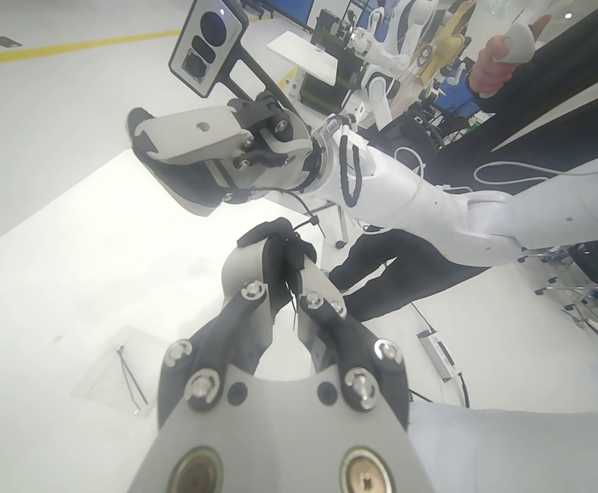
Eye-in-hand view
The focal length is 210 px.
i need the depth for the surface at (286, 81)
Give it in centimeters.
314.3 centimeters.

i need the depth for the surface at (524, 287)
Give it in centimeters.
235.7 centimeters.

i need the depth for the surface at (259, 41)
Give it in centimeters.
380.2 centimeters.

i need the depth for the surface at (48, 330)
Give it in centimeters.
31.7 centimeters.

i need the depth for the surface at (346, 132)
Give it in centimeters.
17.9 centimeters.

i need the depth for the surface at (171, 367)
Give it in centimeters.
6.8 centimeters.

